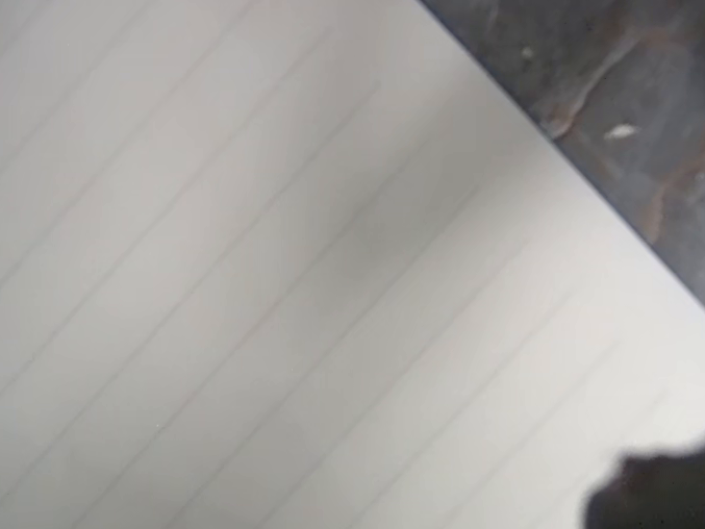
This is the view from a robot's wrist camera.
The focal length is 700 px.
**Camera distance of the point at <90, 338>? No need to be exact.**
approximately 0.10m

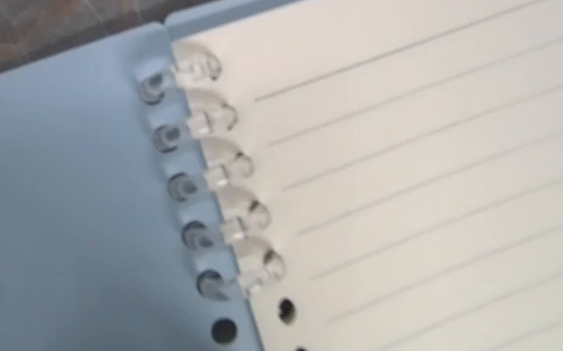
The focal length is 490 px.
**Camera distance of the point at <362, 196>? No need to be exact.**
approximately 0.12m

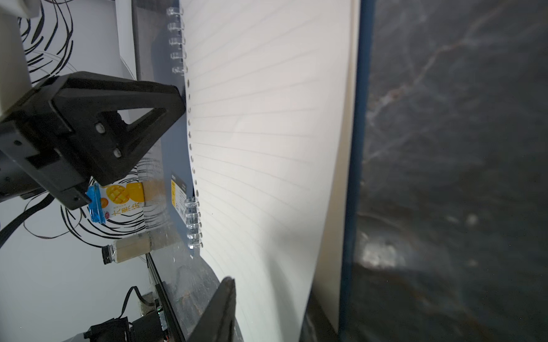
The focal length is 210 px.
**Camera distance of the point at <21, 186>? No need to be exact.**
approximately 0.14m

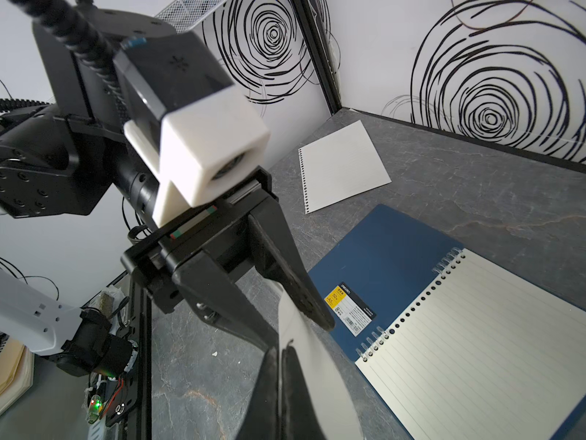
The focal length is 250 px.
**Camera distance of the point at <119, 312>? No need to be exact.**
approximately 0.58m

